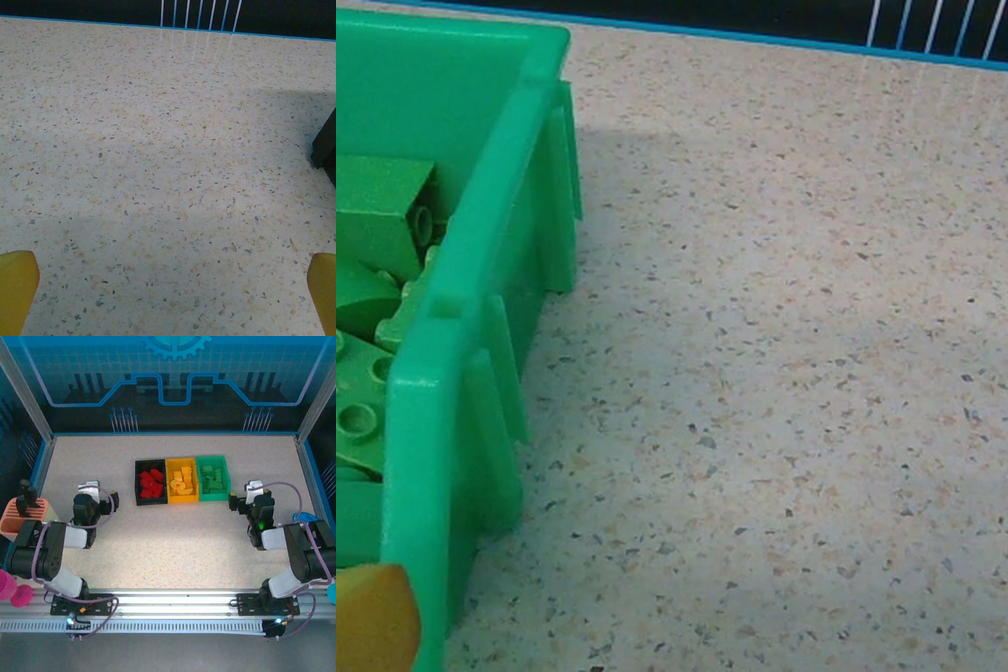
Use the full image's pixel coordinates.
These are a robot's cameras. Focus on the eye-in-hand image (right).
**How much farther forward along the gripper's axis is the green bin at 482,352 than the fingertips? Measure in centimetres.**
4.8

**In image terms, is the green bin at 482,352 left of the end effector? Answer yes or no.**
Yes

